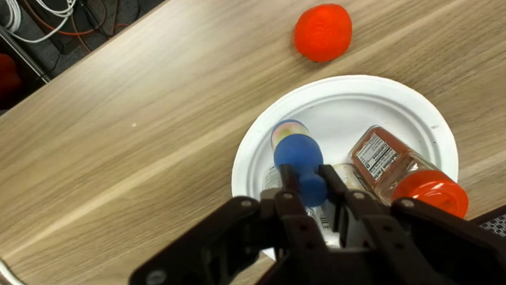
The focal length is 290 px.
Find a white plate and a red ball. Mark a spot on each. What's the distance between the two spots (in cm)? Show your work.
White plate: pixel (343, 104), depth ≈ 27.0 cm
Red ball: pixel (322, 38), depth ≈ 21.8 cm
Gap in the image plane ≈ 5.3 cm
Depth gap = 27.0 − 21.8 = 5.2 cm
Straight-line distance = √(gap in the image plane² + depth gap²) = √(5.3² + 5.2²) = 7.4 cm
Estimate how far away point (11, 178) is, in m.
0.316
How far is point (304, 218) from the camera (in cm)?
10.3
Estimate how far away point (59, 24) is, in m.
1.269
